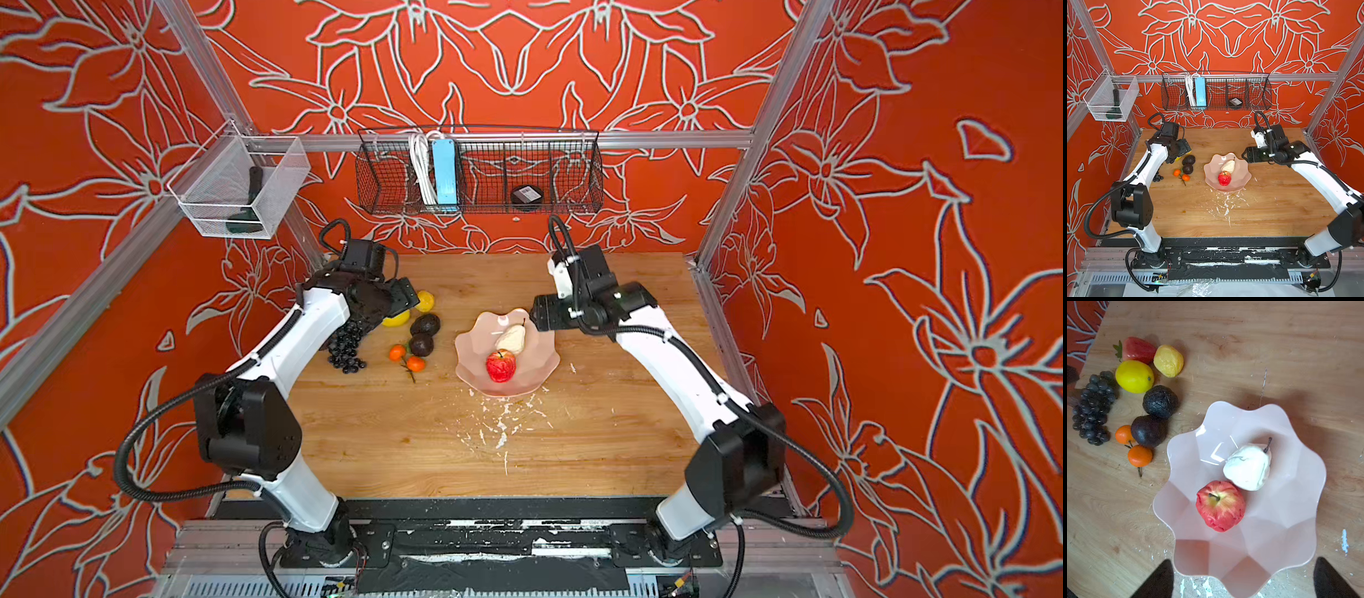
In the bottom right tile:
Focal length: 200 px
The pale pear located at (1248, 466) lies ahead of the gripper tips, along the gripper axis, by 6.6 in.
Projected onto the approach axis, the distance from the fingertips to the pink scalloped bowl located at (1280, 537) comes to 5.3 in.
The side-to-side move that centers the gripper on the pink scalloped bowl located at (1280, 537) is 2.1 in to the right.
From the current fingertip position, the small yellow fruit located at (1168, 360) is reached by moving 5.7 in to the left, 2.5 in up and 14.8 in forward.
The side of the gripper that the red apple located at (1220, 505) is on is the left.
